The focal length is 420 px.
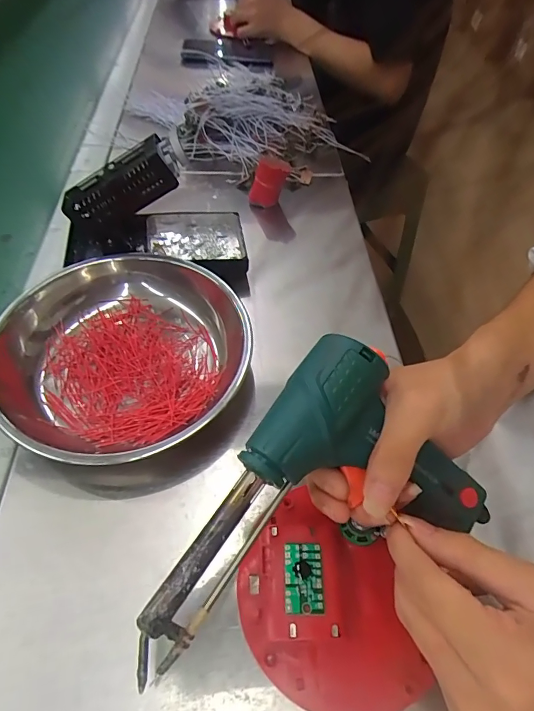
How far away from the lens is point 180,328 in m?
0.371

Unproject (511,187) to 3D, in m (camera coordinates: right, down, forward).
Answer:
(0.677, -0.466, 1.158)

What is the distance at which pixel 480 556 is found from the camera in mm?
198

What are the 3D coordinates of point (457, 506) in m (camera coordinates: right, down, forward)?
(0.114, 0.090, 0.250)

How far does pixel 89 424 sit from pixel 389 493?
0.711ft

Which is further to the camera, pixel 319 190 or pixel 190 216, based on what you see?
pixel 319 190

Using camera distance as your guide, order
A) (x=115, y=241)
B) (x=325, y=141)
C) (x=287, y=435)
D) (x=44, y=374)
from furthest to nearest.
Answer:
(x=325, y=141), (x=115, y=241), (x=44, y=374), (x=287, y=435)

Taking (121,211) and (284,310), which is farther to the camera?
(284,310)

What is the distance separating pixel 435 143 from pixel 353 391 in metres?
0.972

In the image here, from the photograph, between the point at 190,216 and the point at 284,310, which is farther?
the point at 284,310

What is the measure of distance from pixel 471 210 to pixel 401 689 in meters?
1.226

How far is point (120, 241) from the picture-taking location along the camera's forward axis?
1.271 ft

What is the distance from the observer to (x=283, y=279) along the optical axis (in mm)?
542

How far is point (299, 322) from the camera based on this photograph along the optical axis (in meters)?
0.574

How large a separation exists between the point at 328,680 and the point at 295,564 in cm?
5.9

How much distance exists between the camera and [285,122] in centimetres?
53.5

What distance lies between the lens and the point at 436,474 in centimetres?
25.0

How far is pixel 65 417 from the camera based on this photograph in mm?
314

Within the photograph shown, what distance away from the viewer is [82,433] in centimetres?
30.4

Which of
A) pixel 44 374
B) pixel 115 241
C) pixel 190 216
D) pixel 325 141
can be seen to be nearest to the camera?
pixel 44 374

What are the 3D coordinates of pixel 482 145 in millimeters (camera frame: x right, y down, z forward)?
(538, -524, 1043)

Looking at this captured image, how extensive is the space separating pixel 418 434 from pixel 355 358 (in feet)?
0.171

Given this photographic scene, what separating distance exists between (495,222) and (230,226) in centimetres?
107.9
